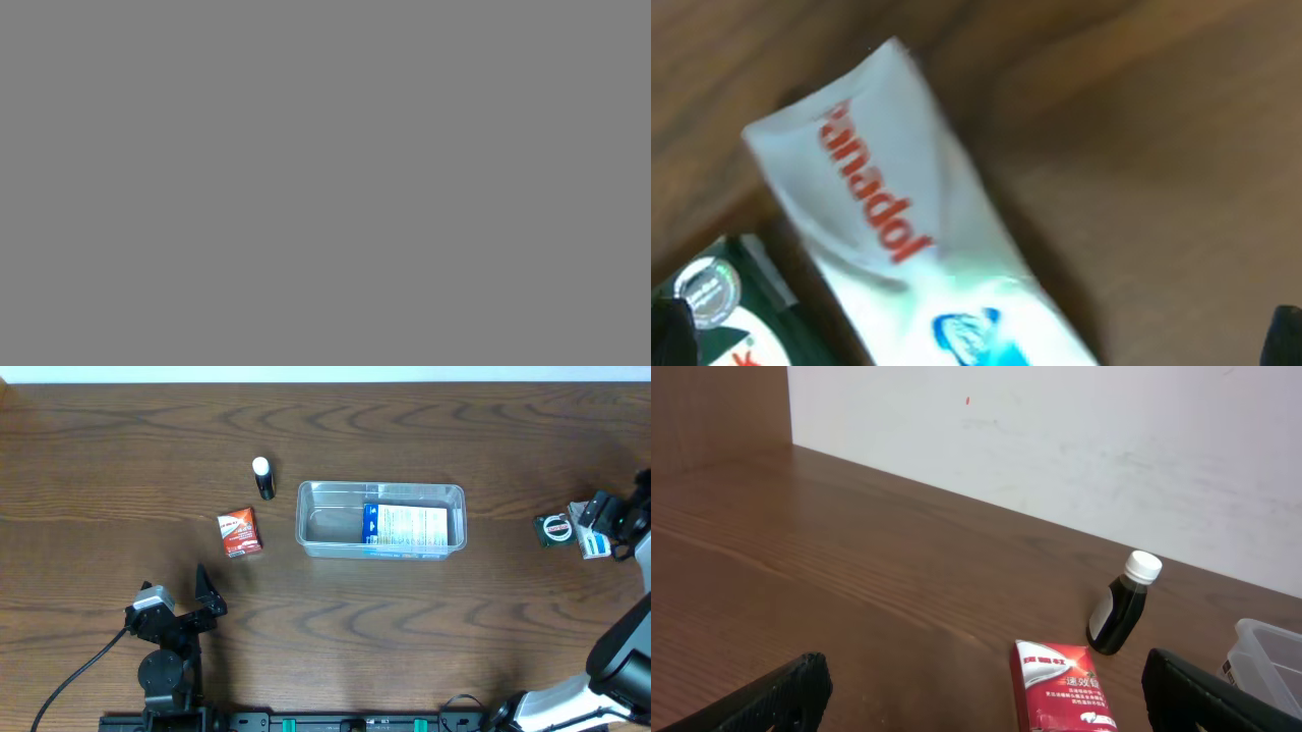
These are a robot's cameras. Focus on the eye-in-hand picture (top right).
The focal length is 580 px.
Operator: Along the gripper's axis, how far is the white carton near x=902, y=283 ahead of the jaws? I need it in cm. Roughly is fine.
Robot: 4 centimetres forward.
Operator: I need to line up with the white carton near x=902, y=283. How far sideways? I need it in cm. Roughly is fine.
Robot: 2 centimetres to the left, roughly.
